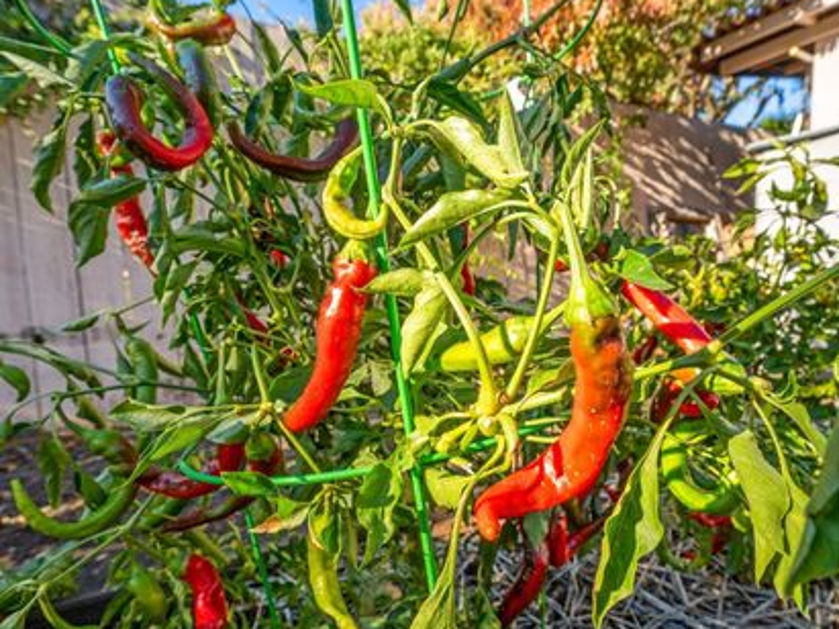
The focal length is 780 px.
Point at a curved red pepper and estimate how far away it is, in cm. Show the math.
Location: (576, 438)
Edges: (495, 540), (621, 331)
Apparent span = √((621 - 495)² + (540 - 331)²) = 244 px
True span ≈ 12.6 cm
Distance from the camera = focal length × true span / apparent span = 780 × 12.6 / 244 = 40.3 cm
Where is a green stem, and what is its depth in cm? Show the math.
Location: (535, 323)
Edges: (513, 397), (556, 235)
Apparent span = √((556 - 513)² + (397 - 235)²) = 168 px
True span ≈ 9.2 cm
Distance from the camera = focal length × true span / apparent span = 780 × 9.2 / 168 = 42.7 cm
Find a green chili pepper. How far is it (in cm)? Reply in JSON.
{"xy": [327, 576], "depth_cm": 57.9}
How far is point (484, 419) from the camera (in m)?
0.441
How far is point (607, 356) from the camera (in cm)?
37.5
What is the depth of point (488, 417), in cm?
44.1
